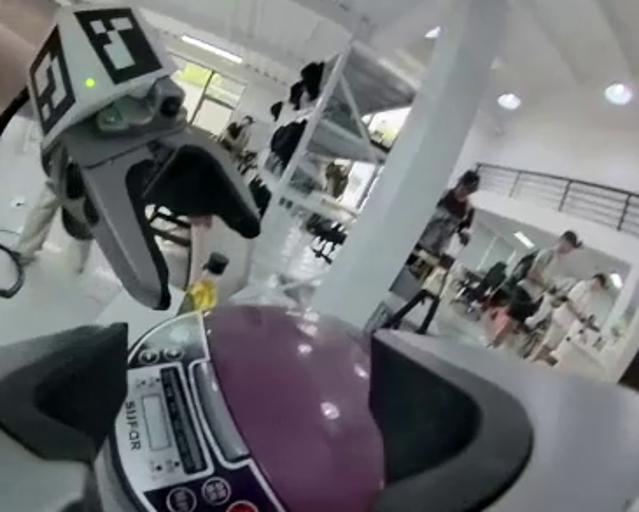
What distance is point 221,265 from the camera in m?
0.410

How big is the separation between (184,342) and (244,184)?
0.148 metres

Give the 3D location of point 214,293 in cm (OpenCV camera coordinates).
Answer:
(-17.7, 7.0, 43.3)

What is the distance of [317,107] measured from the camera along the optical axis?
115.8cm

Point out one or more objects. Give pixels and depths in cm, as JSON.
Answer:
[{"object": "cooker", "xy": [279, 435], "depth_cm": 17.1}]

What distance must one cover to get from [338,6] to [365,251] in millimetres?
2481

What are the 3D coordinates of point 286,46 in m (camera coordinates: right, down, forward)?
(-0.358, -3.165, 3.221)

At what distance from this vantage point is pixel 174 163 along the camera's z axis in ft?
0.592

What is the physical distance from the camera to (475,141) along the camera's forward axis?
5.363m

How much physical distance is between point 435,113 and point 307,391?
1273mm

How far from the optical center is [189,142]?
0.172 metres

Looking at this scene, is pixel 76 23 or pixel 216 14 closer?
pixel 76 23

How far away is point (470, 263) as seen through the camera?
544.4 cm

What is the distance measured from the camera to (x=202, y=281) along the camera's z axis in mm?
417

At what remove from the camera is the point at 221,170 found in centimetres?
19.4

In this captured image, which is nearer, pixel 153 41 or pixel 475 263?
pixel 153 41

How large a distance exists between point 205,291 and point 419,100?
1.347 meters

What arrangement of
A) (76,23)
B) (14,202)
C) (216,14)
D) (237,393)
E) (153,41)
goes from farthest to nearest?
(216,14)
(14,202)
(237,393)
(153,41)
(76,23)
